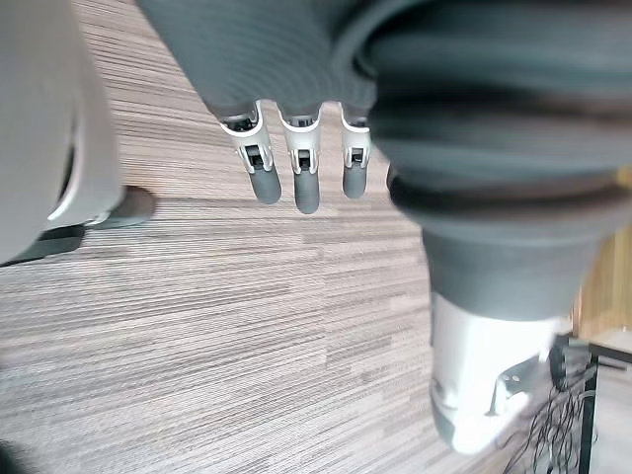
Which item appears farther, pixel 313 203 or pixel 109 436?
pixel 109 436

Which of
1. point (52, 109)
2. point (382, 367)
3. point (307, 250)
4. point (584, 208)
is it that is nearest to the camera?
point (584, 208)

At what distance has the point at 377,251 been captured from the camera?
76.2 cm

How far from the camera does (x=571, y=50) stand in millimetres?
36

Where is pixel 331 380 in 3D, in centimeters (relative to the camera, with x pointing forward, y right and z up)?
(71.1, 1.4, -31.9)

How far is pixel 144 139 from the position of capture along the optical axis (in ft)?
1.592

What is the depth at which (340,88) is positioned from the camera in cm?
6.7

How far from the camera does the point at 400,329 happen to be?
2.689ft

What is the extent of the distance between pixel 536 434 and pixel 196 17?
172.6cm

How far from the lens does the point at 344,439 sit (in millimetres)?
741

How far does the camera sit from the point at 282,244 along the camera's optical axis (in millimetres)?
626

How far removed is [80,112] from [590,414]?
212.5 centimetres

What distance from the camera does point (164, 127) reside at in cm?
49.9

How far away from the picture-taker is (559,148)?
1.66 inches

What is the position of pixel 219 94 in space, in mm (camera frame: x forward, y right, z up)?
(80, -28, 41)

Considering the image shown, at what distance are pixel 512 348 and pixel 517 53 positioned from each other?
0.181 feet

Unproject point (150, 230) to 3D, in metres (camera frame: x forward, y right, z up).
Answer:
(0.499, -0.292, 0.027)

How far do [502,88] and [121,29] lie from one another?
24.58 inches

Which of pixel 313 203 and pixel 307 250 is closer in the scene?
pixel 313 203

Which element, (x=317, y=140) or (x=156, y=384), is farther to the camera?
(x=156, y=384)

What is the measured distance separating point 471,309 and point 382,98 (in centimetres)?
4.7

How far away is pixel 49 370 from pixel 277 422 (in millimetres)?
416

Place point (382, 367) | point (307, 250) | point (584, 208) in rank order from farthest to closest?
point (382, 367) > point (307, 250) > point (584, 208)
